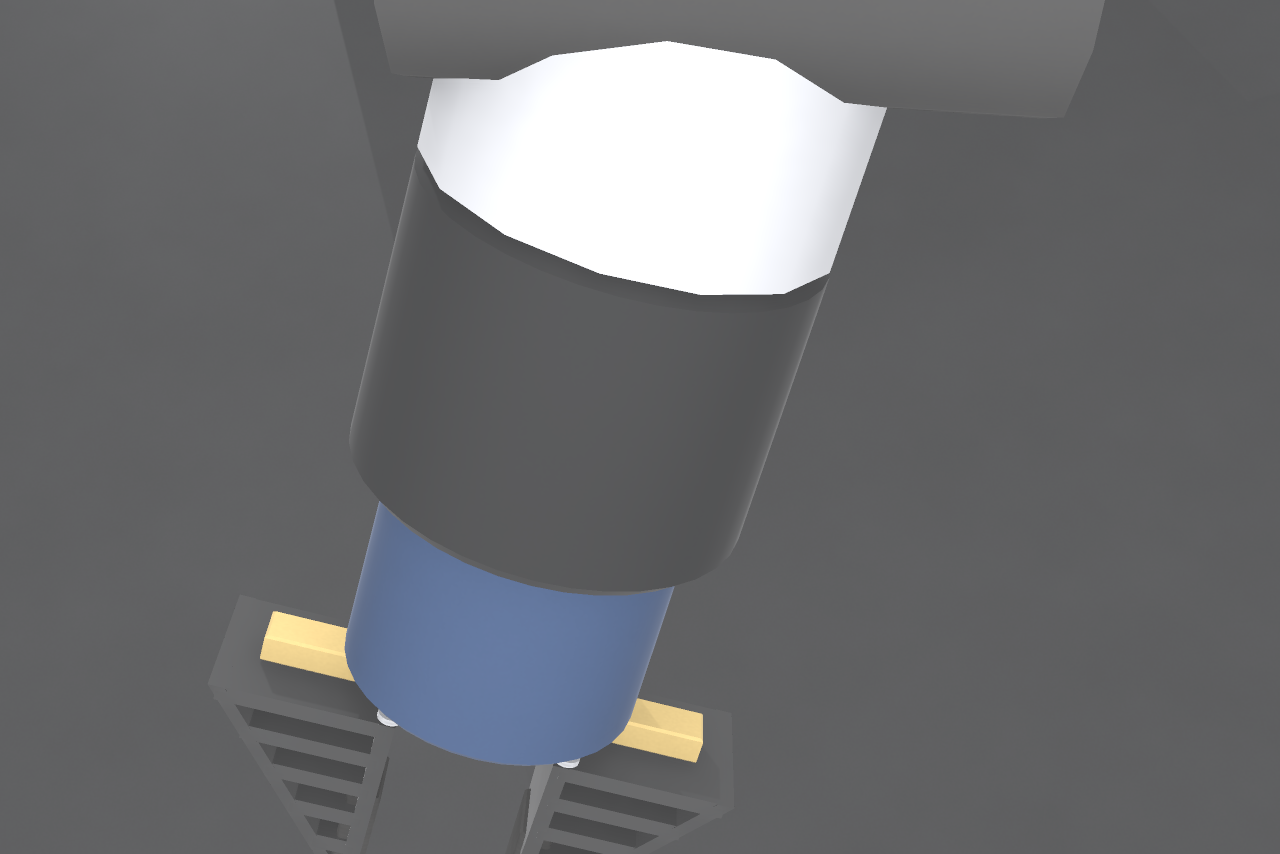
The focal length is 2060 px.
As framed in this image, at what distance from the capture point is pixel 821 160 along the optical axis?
0.325 m

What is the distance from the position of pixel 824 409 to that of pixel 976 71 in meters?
0.444

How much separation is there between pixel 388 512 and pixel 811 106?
113 mm

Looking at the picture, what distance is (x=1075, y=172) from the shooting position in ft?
2.637

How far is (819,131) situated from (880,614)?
406 mm

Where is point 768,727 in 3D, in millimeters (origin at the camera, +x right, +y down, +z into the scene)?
(43, 100, 687)

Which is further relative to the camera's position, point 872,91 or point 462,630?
point 462,630

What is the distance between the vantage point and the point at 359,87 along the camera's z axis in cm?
81.9

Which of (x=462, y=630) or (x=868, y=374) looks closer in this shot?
(x=462, y=630)

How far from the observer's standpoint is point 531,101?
1.041 ft

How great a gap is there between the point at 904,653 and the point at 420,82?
302 millimetres

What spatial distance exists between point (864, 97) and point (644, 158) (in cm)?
3.6

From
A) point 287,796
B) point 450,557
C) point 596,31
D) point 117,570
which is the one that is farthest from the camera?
point 117,570

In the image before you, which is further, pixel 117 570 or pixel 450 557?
pixel 117 570

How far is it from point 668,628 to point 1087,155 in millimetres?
262

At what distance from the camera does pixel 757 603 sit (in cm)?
71.0

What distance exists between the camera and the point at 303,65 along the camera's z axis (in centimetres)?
82.4

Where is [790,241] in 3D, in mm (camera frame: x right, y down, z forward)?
(24, -30, 331)

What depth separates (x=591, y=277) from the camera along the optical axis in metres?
0.326

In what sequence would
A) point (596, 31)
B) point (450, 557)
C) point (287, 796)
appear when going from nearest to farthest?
1. point (596, 31)
2. point (450, 557)
3. point (287, 796)

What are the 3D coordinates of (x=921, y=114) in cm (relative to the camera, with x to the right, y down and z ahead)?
(11.1, -12.4, 81.7)

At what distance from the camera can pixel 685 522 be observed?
1.158ft

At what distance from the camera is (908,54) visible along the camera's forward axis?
30.4 cm
